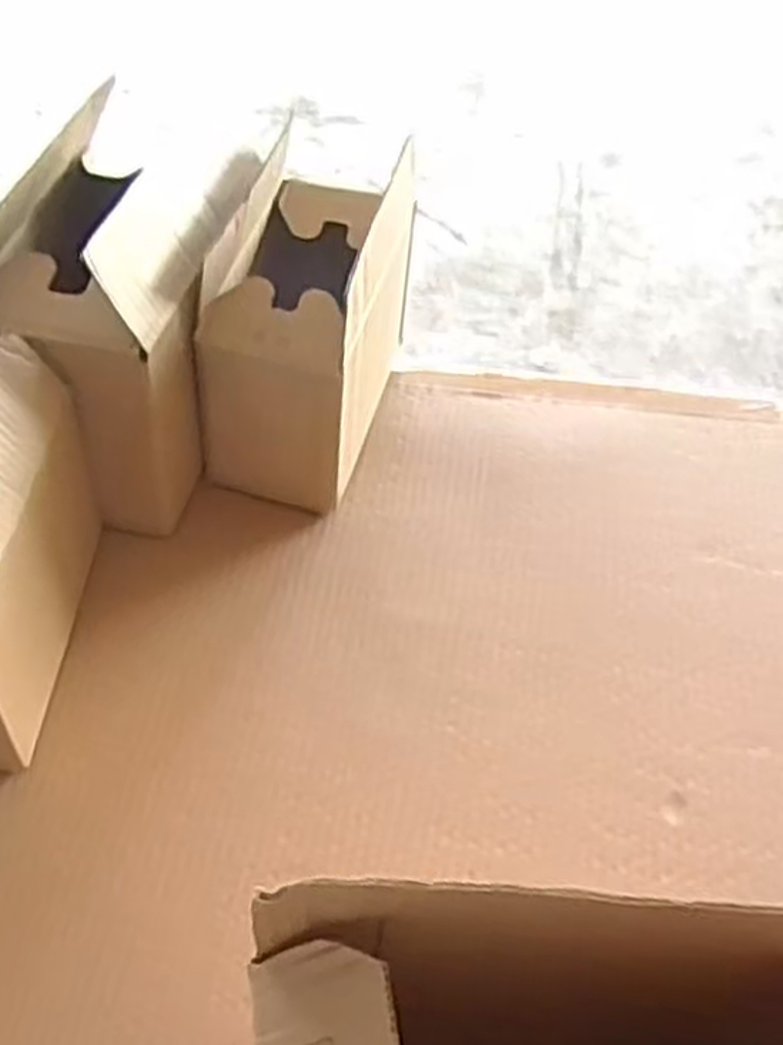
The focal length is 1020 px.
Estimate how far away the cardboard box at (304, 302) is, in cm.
72.0
